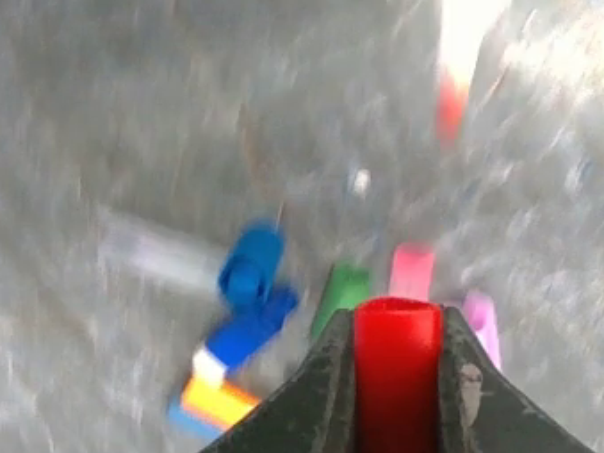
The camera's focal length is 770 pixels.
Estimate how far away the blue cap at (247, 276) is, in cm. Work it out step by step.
Real size: about 2.9 cm
Endpoints: (236, 310), (265, 222)
Size in pixels = sqrt((265 - 236)^2 + (310 - 222)^2) = 93 px
Depth = focal length * real size / size in pixels = 770 * 2.9 / 93 = 24.0 cm
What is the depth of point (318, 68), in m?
0.224
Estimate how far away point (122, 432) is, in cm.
27.1
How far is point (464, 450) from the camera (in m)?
0.083
